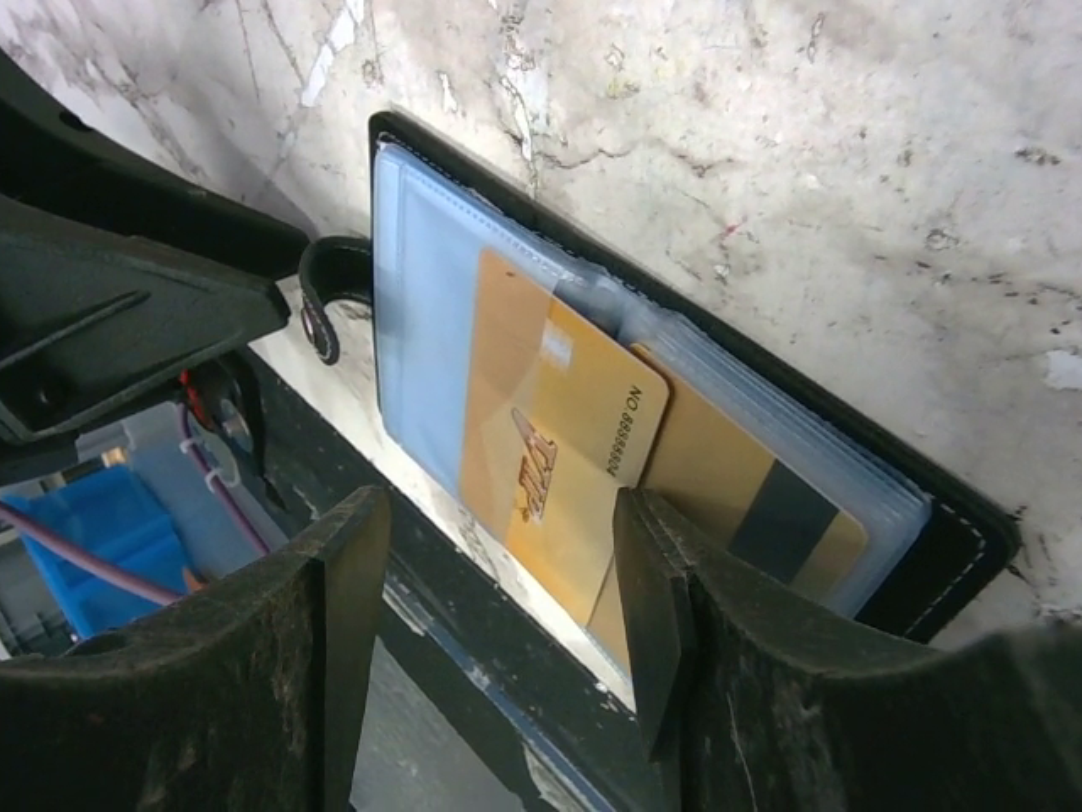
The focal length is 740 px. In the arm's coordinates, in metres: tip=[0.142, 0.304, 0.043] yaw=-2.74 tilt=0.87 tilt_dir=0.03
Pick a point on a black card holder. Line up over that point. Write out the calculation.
Black card holder: at (967, 542)
Spot straight below the gripper: (578, 457)
Offset right in the image ≈ 0.073 m
Offset up in the image ≈ 0.021 m (measured in the arm's xy plane; from this camera angle, the point appears below the landing spot)
Image right, in the arm's axes = (cos(yaw), sin(yaw)) = (cos(-2.74), sin(-2.74)) = (-0.920, -0.391)
Image up, in the arm's axes = (-sin(yaw), cos(yaw)) = (0.391, -0.920)
Move = offset right * image right + offset up * image up = 0.073 * (-0.920, -0.391) + 0.021 * (0.391, -0.920) = (-0.059, -0.048) m
Goal = tip + move = (0.142, 0.304) + (-0.059, -0.048) = (0.083, 0.256) m
Length of the move = sqrt((-0.059)^2 + (-0.048)^2) = 0.076 m
Already lined up (within 0.02 m)? 0.076 >= 0.02, so no
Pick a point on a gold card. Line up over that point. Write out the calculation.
Gold card: at (565, 393)
Spot straight below the gripper: (578, 457)
Offset right in the image ≈ -0.005 m
Offset up in the image ≈ 0.015 m
Image right, in the arm's axes = (cos(yaw), sin(yaw)) = (cos(-2.74), sin(-2.74)) = (-0.920, -0.391)
Image up, in the arm's axes = (-sin(yaw), cos(yaw)) = (0.391, -0.920)
Move = offset right * image right + offset up * image up = -0.005 * (-0.920, -0.391) + 0.015 * (0.391, -0.920) = (0.010, -0.012) m
Goal = tip + move = (0.142, 0.304) + (0.010, -0.012) = (0.152, 0.292) m
Length of the move = sqrt(0.010^2 + (-0.012)^2) = 0.016 m
Already lined up (within 0.02 m)? 0.016 < 0.02, so yes
